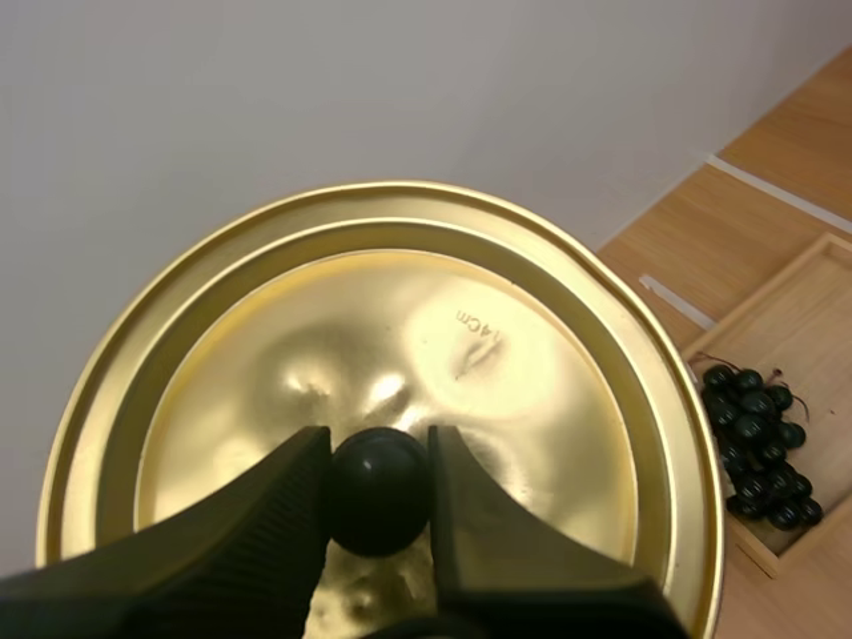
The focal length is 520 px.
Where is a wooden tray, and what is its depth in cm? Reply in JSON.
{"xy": [791, 326], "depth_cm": 49.3}
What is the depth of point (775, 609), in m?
0.39
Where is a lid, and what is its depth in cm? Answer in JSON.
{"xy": [409, 306], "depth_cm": 15.2}
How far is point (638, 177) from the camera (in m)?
0.46
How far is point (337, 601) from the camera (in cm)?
12.7
